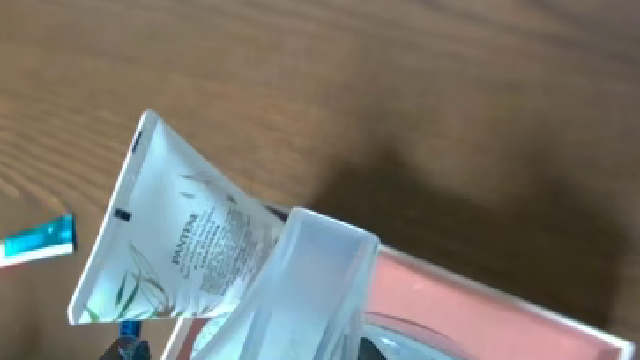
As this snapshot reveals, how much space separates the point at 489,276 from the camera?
1.140 ft

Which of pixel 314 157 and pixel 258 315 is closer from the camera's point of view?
pixel 258 315

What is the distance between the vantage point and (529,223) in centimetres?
35.0

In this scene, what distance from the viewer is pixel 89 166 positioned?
0.459m

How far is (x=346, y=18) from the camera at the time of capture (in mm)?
425

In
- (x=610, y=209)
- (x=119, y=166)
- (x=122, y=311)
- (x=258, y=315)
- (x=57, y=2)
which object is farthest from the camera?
(x=57, y=2)

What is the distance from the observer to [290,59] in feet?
1.409

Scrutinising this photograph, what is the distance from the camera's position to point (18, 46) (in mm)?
529

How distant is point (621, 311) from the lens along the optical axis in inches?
12.79

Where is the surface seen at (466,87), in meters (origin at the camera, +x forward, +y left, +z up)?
(0.385, -0.093, 0.060)

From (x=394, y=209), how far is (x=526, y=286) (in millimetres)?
87

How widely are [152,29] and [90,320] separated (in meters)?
0.350

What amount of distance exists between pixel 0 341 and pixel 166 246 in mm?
319

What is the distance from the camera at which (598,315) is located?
327mm

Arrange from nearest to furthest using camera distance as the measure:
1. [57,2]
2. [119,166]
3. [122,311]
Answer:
[122,311] → [119,166] → [57,2]

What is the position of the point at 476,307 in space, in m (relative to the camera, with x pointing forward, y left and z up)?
(0.343, -0.088, -0.073)

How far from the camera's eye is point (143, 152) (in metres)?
0.192

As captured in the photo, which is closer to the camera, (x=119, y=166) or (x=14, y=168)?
(x=119, y=166)

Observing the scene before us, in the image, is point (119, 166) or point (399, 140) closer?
point (399, 140)

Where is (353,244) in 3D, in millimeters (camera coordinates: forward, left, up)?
(105, -6, -12)

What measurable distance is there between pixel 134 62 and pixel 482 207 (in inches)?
11.97

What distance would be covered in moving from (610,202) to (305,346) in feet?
0.978

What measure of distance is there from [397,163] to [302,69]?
103mm
